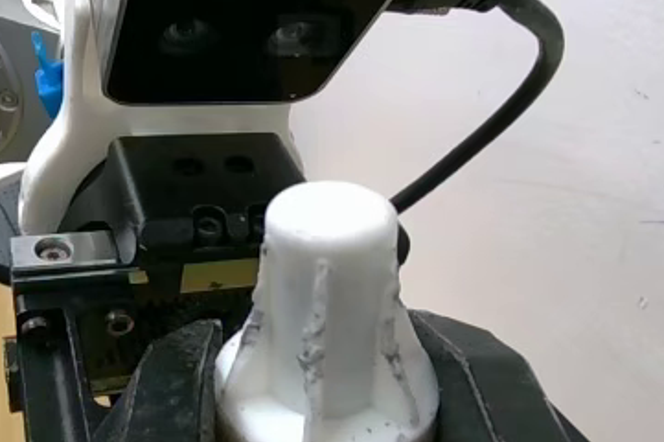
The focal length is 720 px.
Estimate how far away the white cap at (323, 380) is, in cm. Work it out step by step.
Actual size ≈ 2.4 cm
Edge pixels: (217, 380), (435, 380)
Size in pixels = 435 - 217 = 218 px
Distance = focal length * actual size / size in pixels = 720 * 2.4 / 218 = 7.9 cm
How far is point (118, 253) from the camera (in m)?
0.143
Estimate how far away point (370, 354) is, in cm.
7.4
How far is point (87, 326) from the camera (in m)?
0.139
